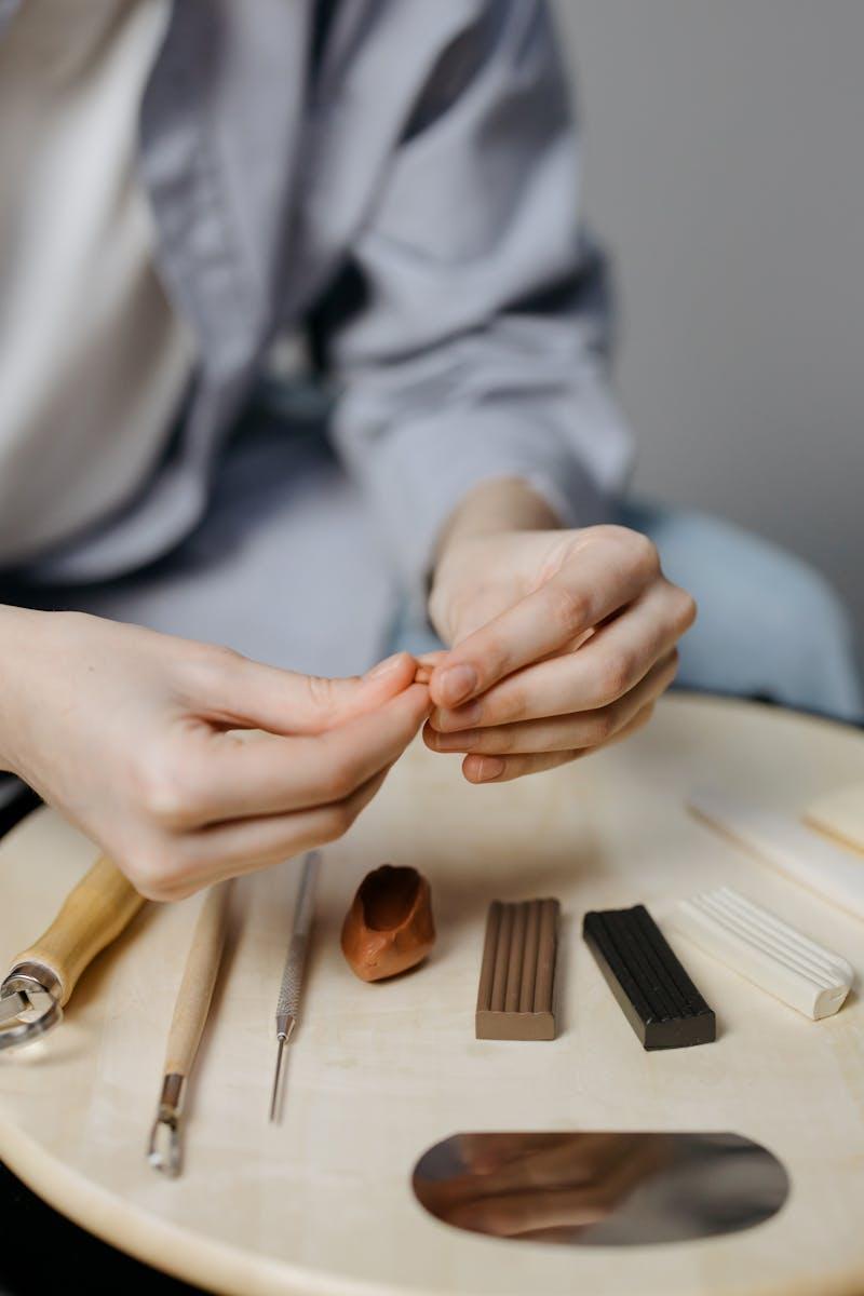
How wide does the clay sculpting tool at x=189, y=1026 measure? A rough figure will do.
1 centimeter

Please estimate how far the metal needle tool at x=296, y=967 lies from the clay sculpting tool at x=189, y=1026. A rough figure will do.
5 centimeters

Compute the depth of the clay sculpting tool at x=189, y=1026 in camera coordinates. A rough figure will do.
67 centimeters

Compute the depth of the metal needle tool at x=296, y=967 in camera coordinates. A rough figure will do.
71 centimeters

